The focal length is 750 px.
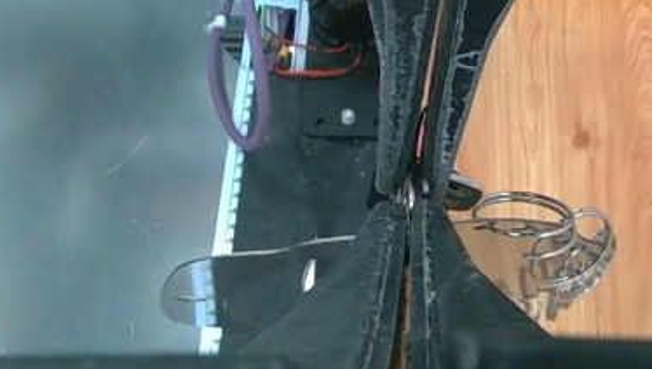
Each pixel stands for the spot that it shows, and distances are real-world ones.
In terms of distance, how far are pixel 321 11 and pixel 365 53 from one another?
47 mm

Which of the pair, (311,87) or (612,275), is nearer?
(612,275)

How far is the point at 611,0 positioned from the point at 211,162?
0.321 metres

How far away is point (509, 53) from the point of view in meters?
0.538

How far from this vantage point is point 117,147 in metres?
0.546

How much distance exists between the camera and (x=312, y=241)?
50.2 cm

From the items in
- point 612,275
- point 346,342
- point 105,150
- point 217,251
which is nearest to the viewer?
point 346,342

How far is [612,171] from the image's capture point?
0.495m

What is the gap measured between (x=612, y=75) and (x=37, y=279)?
419 millimetres

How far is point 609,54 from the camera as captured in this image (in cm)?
52.7

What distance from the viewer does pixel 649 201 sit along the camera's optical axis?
19.08 inches

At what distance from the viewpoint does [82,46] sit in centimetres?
58.1

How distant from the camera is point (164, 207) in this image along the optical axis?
1.719 feet

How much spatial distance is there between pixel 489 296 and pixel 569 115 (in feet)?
1.479

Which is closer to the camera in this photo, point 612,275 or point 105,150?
point 612,275

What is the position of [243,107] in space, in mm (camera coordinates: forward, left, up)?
(546, 58, 57)

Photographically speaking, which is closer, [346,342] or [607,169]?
[346,342]

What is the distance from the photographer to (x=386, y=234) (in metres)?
0.122

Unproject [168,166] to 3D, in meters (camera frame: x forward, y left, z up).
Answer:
(0.536, 0.107, 0.014)

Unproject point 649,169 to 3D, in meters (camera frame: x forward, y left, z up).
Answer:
(0.492, -0.222, 0.010)

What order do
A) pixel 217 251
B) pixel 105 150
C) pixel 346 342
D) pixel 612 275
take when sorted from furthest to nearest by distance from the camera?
pixel 105 150
pixel 217 251
pixel 612 275
pixel 346 342

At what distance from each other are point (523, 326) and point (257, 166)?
44.7 centimetres

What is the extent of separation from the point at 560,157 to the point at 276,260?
8.07 inches
